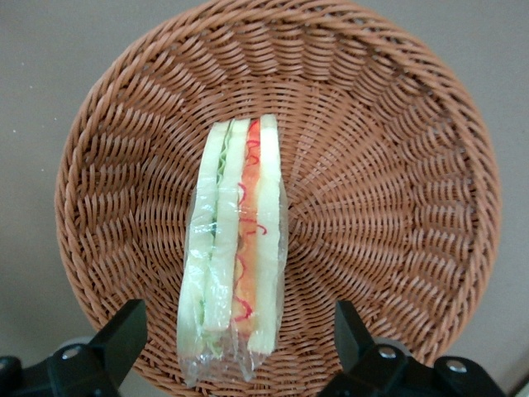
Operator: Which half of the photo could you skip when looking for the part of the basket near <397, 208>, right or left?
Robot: Left.
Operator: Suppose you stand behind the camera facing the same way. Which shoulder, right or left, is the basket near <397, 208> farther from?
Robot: Left.
